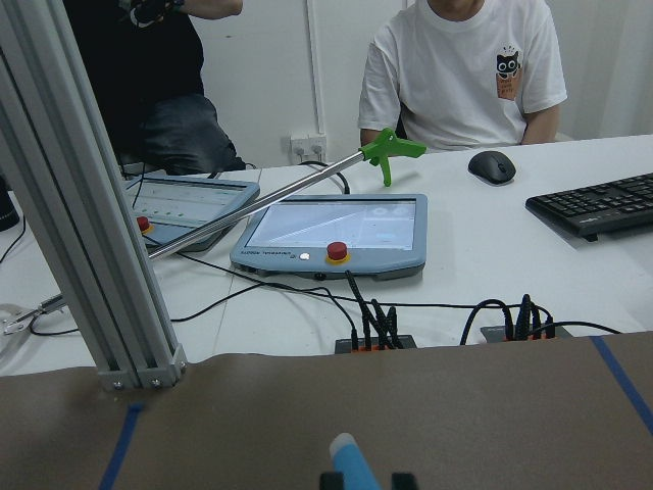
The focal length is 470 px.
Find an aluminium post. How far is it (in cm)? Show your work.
Location: (93, 255)
Edges: (25, 214), (121, 180)
Size in the image = sqrt((121 - 25)^2 + (214 - 180)^2) = 102 px
True size ≈ 6.7 cm
Distance = focal length * true size / size in the image = 470 * 6.7 / 102 = 30.9 cm
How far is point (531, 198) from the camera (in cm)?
82.1
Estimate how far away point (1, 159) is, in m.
0.298
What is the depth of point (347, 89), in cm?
219.3
